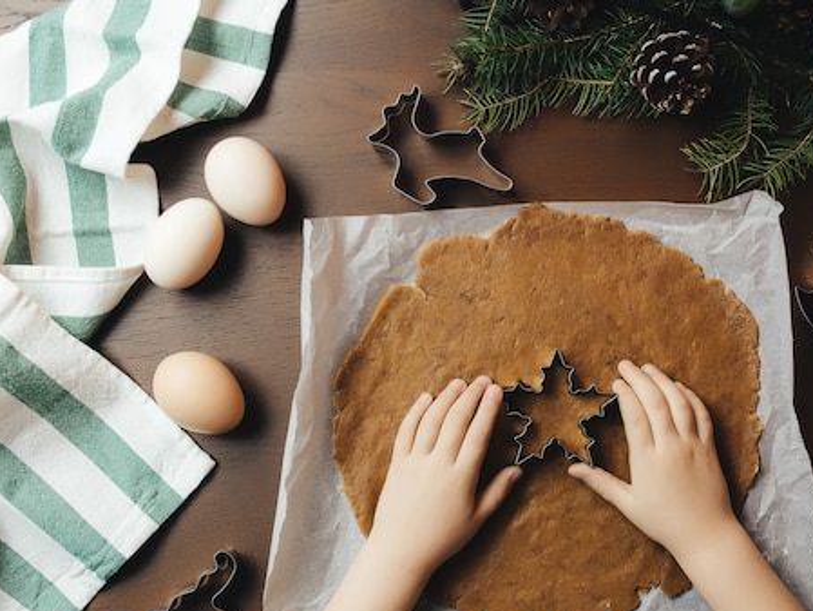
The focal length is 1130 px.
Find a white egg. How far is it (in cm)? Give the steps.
Position in the image: (183, 243)
Edge pixels: (156, 283), (210, 202)
Apparent span = √((210 − 156)² + (283 − 202)²) = 97 px
Real span ≈ 5.9 cm
Depth = focal length × real span ÷ apparent span = 1130 × 5.9 ÷ 97 = 68.7 cm
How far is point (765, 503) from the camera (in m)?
0.722
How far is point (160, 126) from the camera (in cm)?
69.6
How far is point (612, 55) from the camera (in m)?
0.706
